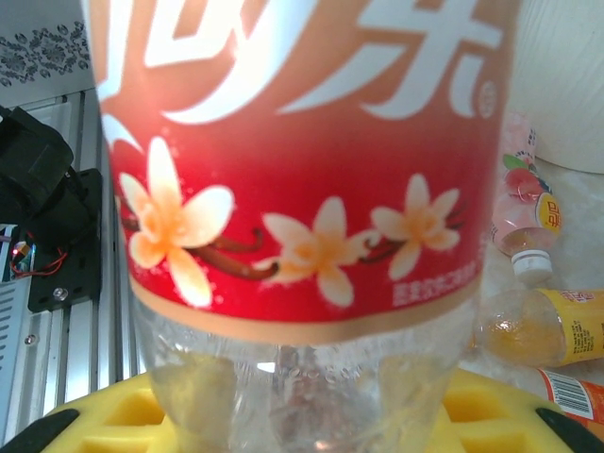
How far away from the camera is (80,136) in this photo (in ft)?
1.825

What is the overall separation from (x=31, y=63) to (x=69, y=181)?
0.874 ft

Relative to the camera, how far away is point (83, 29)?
0.558 m

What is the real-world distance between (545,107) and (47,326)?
581mm

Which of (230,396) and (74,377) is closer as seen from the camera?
(230,396)

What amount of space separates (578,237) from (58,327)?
1.807 feet

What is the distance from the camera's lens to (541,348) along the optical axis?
28.5 centimetres

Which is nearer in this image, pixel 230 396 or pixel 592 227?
pixel 230 396

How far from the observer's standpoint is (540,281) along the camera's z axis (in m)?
0.335

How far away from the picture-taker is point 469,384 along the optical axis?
0.236 ft

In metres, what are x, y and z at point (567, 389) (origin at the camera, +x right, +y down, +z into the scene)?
(0.185, 0.111, 0.256)

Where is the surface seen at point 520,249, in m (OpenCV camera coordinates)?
(0.201, 0.018, 0.340)

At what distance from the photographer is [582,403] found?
24.8 cm

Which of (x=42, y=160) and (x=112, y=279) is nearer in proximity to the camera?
(x=42, y=160)

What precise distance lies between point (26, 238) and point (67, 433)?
484mm

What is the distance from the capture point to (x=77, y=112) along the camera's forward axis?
590 millimetres

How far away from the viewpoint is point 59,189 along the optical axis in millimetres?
388

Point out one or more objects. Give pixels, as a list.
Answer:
- clear red-labelled bottle (302, 189)
